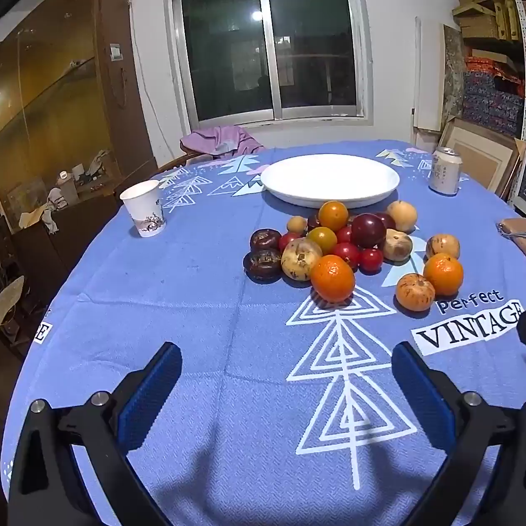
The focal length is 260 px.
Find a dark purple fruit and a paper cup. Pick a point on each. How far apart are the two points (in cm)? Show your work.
Dark purple fruit: at (265, 238), depth ≈ 32.1 cm
Paper cup: at (140, 199), depth ≈ 35.3 cm
Difference across the image ≈ 22.1 cm
Depth difference = 35.3 − 32.1 = 3.2 cm
Distance = √(difference across the image² + depth difference²) = √(22.1² + 3.2²) = 22.3 cm
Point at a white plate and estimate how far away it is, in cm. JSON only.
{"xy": [305, 180], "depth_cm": 48.9}
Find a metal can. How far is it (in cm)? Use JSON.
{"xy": [446, 171], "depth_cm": 40.0}
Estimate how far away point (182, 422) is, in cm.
16.7
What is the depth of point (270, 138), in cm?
139.6
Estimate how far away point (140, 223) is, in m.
0.381
